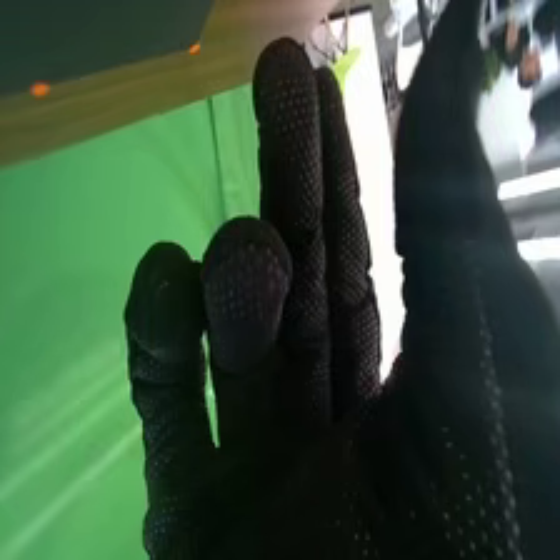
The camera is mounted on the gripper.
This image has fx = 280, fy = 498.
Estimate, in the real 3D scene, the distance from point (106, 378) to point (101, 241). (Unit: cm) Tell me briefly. Estimated: 28.0 cm.
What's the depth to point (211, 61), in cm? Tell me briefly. 39.4 cm.
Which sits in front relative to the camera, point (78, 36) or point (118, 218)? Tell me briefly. Point (78, 36).
